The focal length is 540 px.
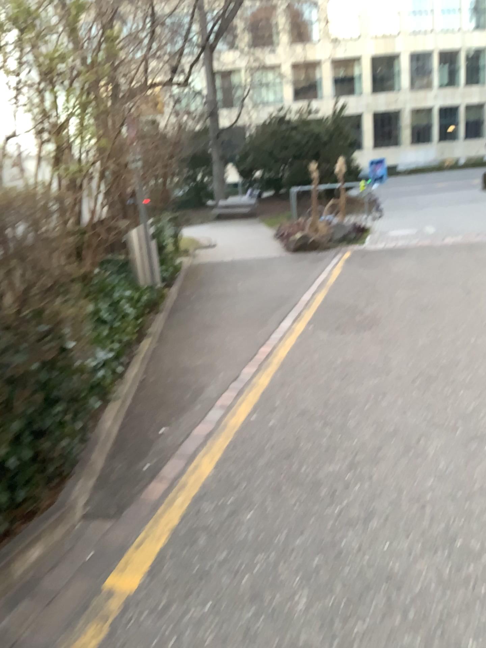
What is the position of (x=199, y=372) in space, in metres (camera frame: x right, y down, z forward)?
(-0.34, 0.45, 4.45)

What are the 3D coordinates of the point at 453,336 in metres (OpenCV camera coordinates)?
(1.86, 0.17, 4.76)

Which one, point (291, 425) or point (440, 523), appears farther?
point (291, 425)

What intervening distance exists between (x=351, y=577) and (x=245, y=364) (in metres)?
2.65

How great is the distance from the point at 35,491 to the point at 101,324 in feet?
8.11

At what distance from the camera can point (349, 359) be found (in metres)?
4.51

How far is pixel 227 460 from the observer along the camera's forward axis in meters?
3.01

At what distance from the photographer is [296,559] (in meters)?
2.16

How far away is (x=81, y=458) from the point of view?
2.94 meters

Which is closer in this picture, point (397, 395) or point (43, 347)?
point (43, 347)

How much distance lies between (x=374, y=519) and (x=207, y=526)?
2.43 ft

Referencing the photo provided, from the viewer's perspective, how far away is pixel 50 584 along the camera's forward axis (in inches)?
84.5

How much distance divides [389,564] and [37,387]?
167cm

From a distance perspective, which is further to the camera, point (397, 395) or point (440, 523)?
point (397, 395)

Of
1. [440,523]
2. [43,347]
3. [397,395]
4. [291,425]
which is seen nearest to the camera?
[440,523]

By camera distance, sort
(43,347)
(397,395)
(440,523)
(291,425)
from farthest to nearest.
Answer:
(397,395)
(291,425)
(43,347)
(440,523)

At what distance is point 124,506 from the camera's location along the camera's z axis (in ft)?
8.72

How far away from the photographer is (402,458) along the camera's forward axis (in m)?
2.84

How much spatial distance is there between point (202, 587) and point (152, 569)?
252 millimetres

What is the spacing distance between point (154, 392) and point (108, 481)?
1251 mm

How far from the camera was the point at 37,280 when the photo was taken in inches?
94.8

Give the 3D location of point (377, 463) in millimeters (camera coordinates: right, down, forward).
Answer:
(703, 760, 2814)

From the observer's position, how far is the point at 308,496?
8.50 feet
